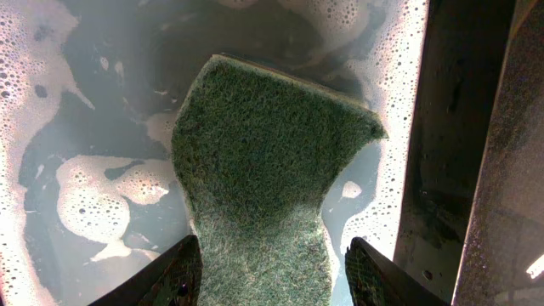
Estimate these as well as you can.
### Could you estimate how far the green sponge is from the fingertips of the gripper?
approximately 4.1 cm

